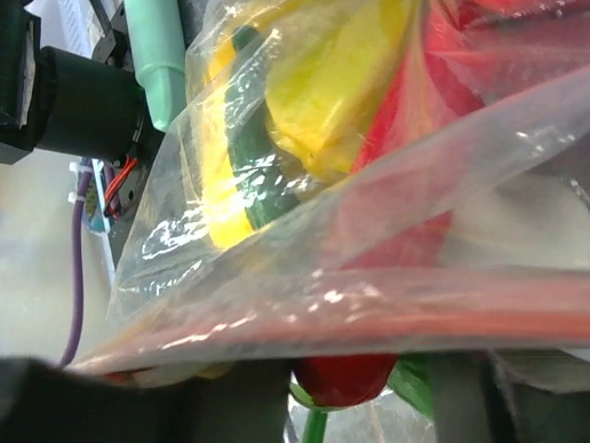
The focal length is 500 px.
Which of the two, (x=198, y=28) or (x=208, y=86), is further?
(x=198, y=28)

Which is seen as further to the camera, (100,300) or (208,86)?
(100,300)

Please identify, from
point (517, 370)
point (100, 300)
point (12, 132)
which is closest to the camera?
point (517, 370)

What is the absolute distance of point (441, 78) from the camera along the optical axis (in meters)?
0.131

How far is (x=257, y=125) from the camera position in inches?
6.27

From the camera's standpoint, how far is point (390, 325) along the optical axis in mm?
83

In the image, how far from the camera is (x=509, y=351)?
7.7 centimetres

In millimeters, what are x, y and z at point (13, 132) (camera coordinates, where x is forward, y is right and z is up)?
(286, -149, 48)

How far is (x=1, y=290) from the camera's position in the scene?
1.820 ft

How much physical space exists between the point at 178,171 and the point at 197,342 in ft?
0.793

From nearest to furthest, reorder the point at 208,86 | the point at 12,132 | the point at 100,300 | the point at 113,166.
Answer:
the point at 208,86
the point at 12,132
the point at 113,166
the point at 100,300

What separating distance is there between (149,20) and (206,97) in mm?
173

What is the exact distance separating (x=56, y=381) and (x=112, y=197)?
334 mm

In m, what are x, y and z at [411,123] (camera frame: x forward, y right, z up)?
(0.130, 0.031, 0.026)

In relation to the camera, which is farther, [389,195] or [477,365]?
[389,195]

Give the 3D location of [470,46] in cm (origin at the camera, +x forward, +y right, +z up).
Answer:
(12.9, 4.8, 4.8)

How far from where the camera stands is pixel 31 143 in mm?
299

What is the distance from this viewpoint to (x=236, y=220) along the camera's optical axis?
0.153m

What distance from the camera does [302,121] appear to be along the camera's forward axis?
14.8 cm

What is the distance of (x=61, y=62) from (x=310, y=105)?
0.718 ft

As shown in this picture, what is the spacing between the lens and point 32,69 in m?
0.291

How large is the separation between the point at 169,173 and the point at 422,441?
0.705ft

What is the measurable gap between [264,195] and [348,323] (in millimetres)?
72
